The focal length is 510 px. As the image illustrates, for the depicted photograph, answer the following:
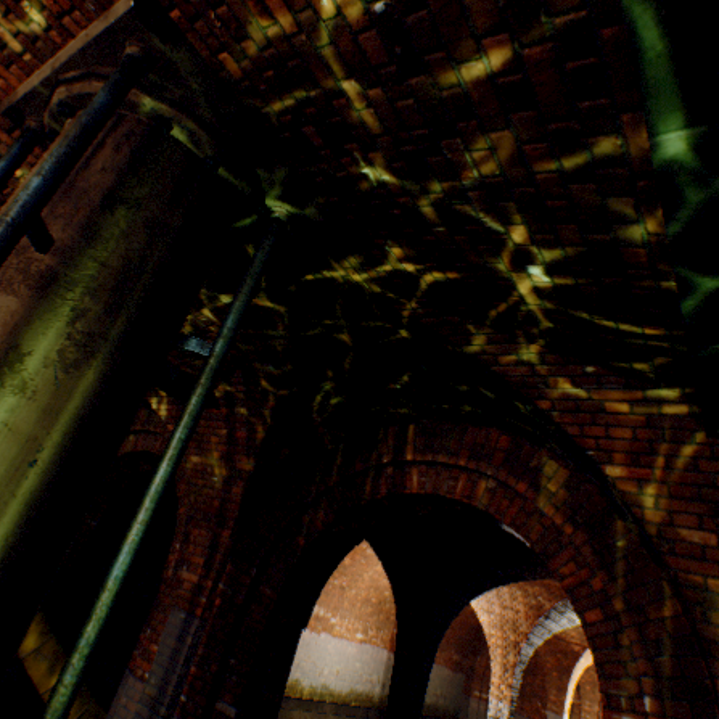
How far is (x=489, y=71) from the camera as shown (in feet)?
5.96

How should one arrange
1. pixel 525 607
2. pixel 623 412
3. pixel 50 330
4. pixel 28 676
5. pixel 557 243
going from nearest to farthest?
pixel 50 330, pixel 557 243, pixel 623 412, pixel 28 676, pixel 525 607

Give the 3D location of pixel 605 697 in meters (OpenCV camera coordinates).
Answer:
(1.67, 2.31, 3.81)

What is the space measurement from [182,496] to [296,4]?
6480 mm

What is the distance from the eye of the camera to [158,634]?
19.3ft

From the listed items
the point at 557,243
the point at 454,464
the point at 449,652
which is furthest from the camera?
the point at 449,652

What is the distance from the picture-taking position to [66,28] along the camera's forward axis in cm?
235

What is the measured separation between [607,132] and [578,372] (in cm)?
194

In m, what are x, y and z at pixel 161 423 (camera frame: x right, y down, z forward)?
(-3.12, 0.98, 7.92)

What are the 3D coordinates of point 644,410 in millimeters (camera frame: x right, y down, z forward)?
(1778, 310, 3396)

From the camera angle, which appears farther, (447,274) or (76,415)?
(447,274)

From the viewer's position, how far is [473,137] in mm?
2121

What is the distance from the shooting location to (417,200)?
2.65 meters

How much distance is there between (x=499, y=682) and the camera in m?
13.1

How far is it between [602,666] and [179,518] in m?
5.09

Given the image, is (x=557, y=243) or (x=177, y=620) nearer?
(x=557, y=243)

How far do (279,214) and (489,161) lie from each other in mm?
1258

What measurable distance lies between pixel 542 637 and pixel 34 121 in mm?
15175

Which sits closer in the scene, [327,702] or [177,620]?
[177,620]

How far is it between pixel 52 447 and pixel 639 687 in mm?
3991

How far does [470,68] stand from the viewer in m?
1.84

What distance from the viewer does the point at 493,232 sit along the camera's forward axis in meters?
2.63

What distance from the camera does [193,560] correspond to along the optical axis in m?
5.97
